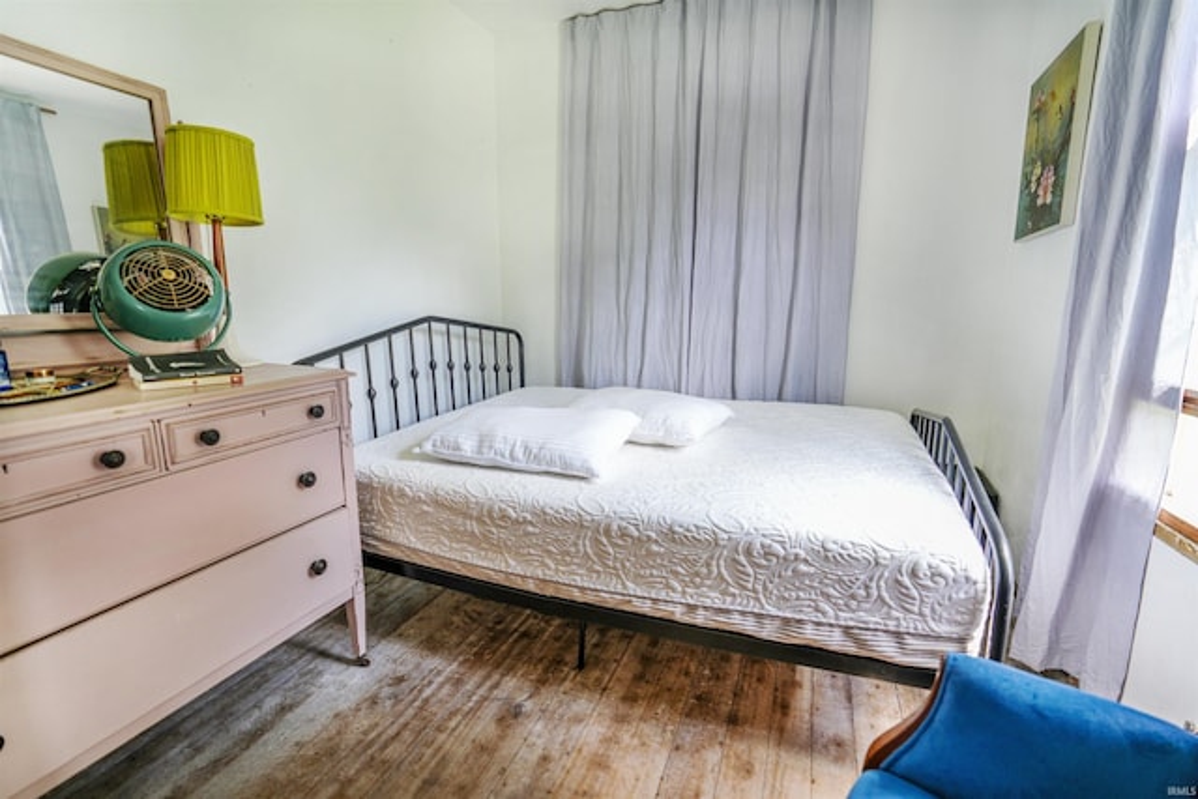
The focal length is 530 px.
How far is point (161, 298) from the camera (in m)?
1.324
